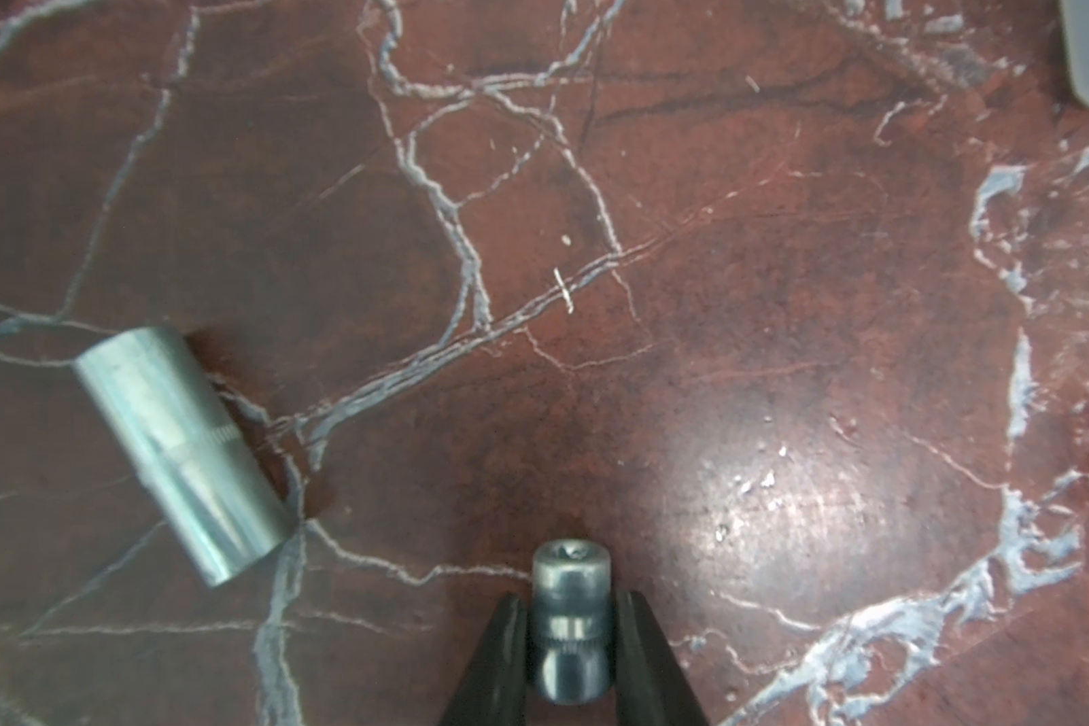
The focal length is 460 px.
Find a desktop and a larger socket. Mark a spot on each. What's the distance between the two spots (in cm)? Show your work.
Desktop: at (695, 228), depth: about 9.9 cm
Larger socket: at (182, 453), depth: about 8.7 cm
Offset across the image: about 11.0 cm
Depth offset = 9.9 - 8.7 = 1.2 cm
Total distance = sqrt(offset across the image^2 + depth offset^2) = sqrt(11.0^2 + 1.2^2) = 11.1 cm
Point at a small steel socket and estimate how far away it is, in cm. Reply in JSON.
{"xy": [569, 624], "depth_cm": 8.6}
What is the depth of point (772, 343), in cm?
10.0
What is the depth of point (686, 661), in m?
0.10
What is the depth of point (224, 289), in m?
0.10
